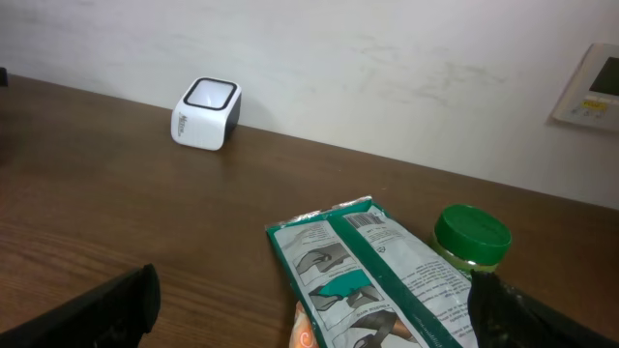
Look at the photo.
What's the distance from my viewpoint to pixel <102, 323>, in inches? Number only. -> 2.9
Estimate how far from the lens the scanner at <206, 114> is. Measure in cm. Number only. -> 50.3
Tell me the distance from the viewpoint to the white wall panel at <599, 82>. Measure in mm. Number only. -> 496
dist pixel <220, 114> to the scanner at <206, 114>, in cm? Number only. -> 2.1
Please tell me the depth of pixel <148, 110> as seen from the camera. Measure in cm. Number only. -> 62.7
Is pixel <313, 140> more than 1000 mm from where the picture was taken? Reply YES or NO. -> NO.
